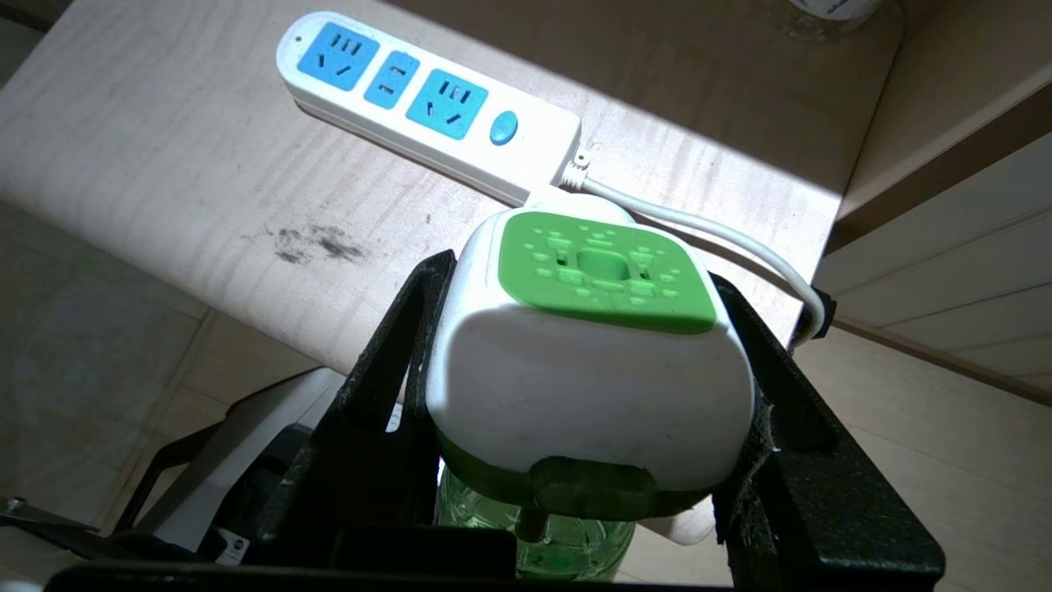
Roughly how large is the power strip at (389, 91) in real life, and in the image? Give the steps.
Physical size ≈ 16.4 cm
Edge pixels: (280, 44), (564, 168)
Size in the image = √((564 − 280)² + (168 − 44)²) = 310 px
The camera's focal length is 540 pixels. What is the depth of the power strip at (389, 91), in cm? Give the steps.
Distance = focal length × physical size ÷ size in the image = 540 × 16.4 ÷ 310 = 28.6 cm
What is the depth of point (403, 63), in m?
0.277
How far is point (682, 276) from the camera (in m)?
0.091
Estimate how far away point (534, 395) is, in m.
0.074
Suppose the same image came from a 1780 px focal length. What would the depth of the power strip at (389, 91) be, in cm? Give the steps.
Distance = focal length × physical size ÷ size in the image = 1780 × 16.4 ÷ 310 = 94.2 cm
